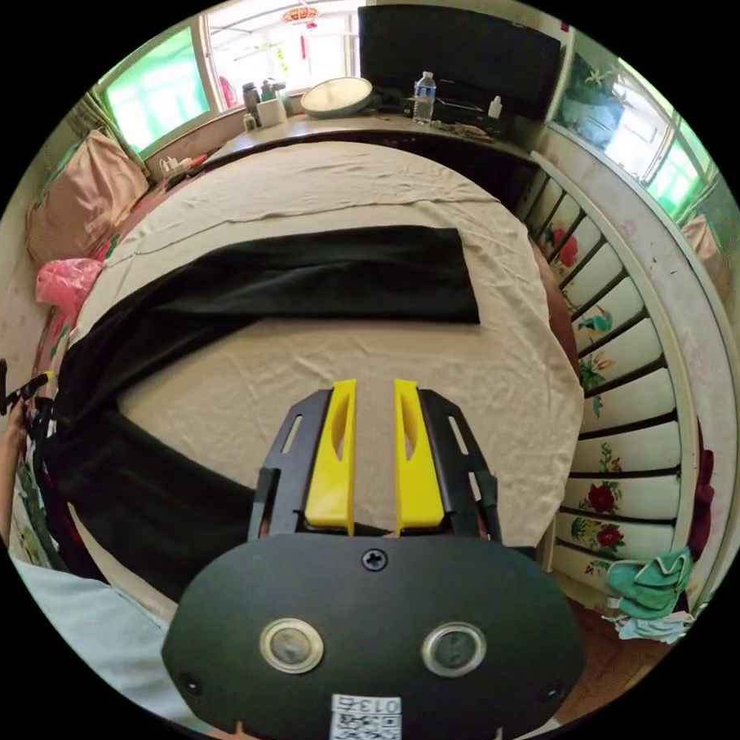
Query: From this vantage point, how far off is the spot at pixel (516, 325)? [cm]
Result: 28.8 cm
Query: Given the spot at pixel (229, 361) and the spot at pixel (348, 214), return the one farther from the camera.
Result: the spot at pixel (348, 214)
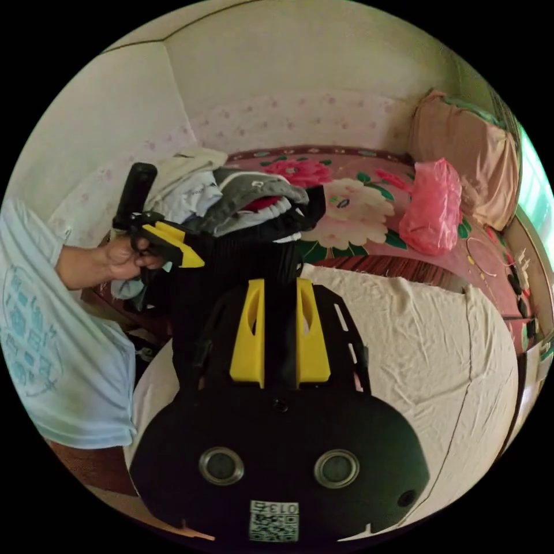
Query: From this vantage point, how far off is the spot at pixel (374, 344)? [cm]
Result: 27.1 cm
Query: Given the spot at pixel (284, 152) and the spot at pixel (330, 285), return the one farther from the camera.
Result: the spot at pixel (284, 152)
